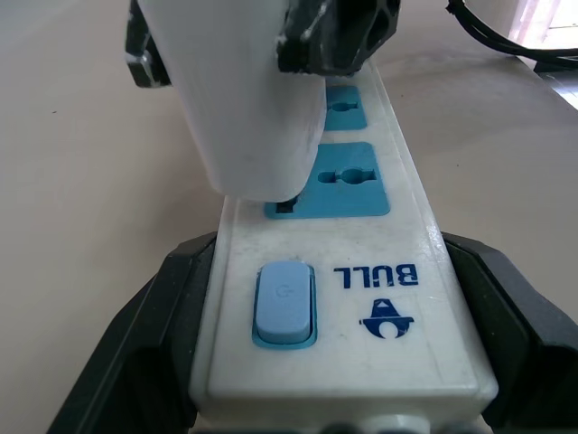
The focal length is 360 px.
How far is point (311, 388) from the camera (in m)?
0.063
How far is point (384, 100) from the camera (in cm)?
13.2
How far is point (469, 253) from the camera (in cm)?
7.9
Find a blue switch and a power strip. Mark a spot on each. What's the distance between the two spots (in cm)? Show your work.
Blue switch: pixel (284, 321), depth ≈ 6.9 cm
Power strip: pixel (396, 361), depth ≈ 6.5 cm
Difference in the image plane ≈ 2.2 cm
Depth difference = 6.9 - 6.5 = 0.4 cm
Total distance = sqrt(difference in the image plane^2 + depth difference^2) = sqrt(2.2^2 + 0.4^2) = 2.2 cm
